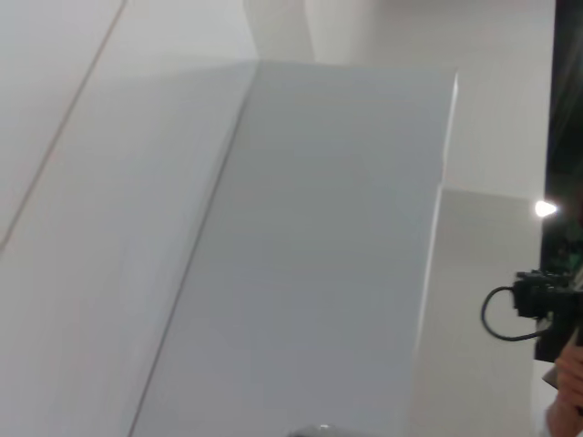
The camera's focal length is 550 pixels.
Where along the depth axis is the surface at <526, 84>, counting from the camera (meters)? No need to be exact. approx. 1.81 meters
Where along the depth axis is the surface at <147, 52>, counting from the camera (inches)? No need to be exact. approx. 28 inches
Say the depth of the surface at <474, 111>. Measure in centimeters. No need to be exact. approx. 180 centimeters
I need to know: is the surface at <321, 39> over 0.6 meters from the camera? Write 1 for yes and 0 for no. 1
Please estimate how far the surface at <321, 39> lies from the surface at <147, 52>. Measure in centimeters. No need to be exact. approx. 73 centimeters
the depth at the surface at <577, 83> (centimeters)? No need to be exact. approx. 354 centimeters
